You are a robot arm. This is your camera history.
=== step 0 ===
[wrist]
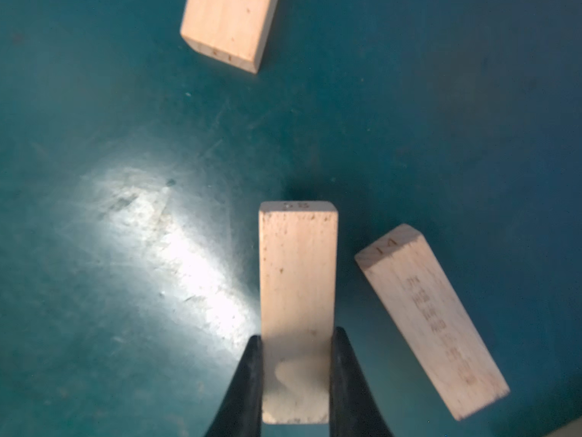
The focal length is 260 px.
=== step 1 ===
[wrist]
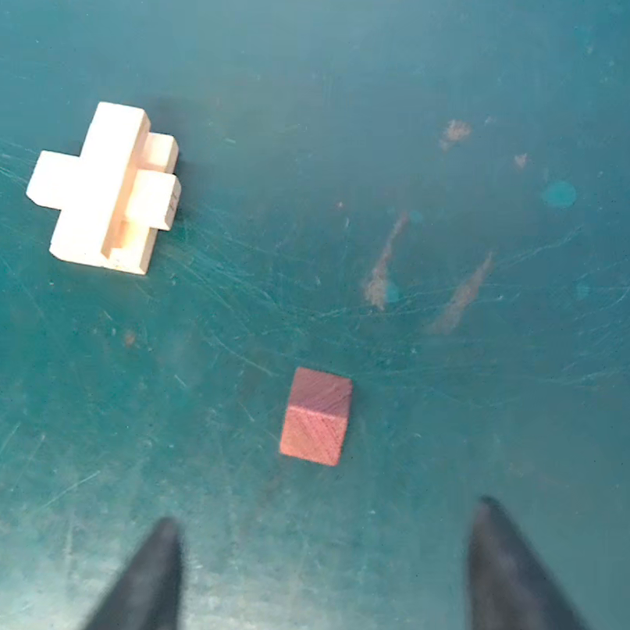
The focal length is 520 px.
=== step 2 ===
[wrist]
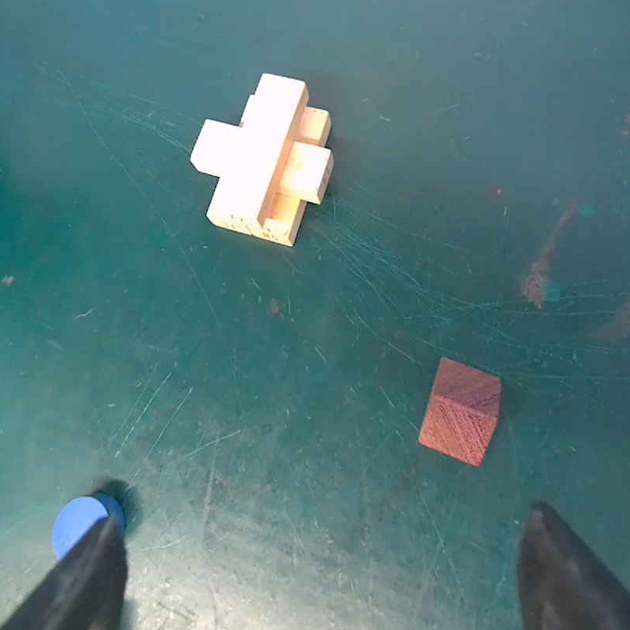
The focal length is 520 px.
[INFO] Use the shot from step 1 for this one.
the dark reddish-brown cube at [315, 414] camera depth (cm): 24.9
